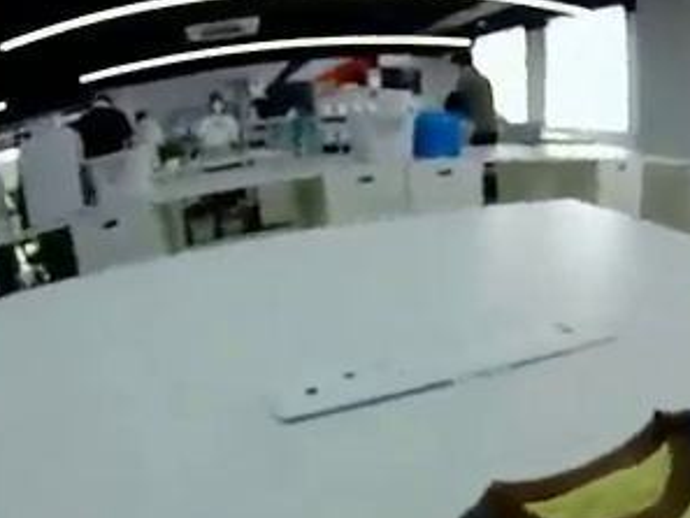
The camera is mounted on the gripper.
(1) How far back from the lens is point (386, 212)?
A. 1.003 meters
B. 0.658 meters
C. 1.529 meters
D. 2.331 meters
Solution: D.
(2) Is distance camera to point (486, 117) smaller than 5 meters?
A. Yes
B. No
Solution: A.
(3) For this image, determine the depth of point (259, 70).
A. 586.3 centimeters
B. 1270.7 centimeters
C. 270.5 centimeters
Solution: A.
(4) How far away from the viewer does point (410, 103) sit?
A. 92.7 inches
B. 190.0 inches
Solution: A.
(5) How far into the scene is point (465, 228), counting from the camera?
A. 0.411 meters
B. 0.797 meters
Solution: B.
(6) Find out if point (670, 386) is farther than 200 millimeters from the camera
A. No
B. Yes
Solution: B.
